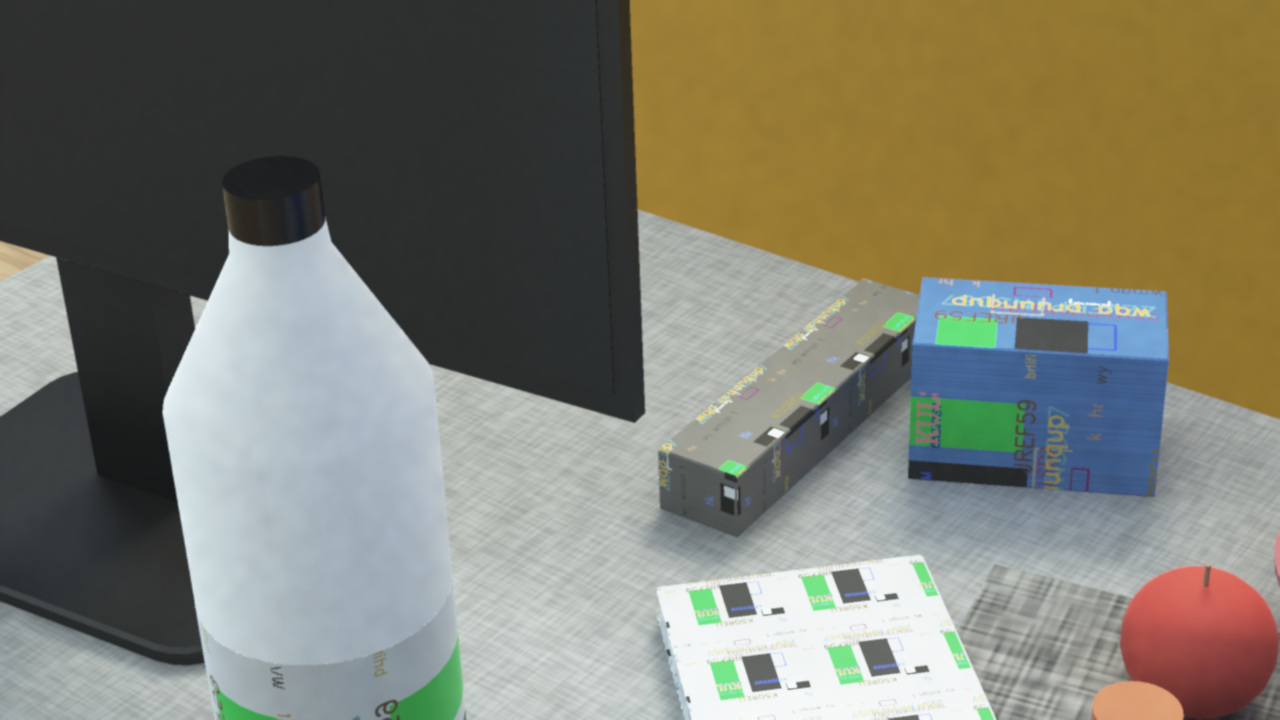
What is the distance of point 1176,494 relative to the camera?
42.39 inches

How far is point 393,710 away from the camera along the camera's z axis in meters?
0.763

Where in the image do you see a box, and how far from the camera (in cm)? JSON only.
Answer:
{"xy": [1038, 386], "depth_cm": 105.4}

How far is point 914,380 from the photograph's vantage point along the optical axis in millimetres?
1065

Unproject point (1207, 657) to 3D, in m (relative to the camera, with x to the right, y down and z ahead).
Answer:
(0.226, 0.118, 0.904)

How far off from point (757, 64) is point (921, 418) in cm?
55.9

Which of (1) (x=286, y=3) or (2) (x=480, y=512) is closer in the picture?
(1) (x=286, y=3)

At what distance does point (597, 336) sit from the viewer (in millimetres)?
879

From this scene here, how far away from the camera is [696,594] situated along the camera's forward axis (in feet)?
3.266

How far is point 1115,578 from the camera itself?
1.023 metres

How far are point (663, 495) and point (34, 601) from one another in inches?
11.47

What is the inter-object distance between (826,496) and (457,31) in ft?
1.128

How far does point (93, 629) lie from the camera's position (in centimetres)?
100.5

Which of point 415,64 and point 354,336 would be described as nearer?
point 354,336

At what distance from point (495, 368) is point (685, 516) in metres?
0.188

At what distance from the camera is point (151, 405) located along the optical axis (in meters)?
1.056

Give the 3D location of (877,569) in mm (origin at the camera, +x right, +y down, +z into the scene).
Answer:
(105, 93, 1007)

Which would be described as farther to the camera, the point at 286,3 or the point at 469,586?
the point at 469,586
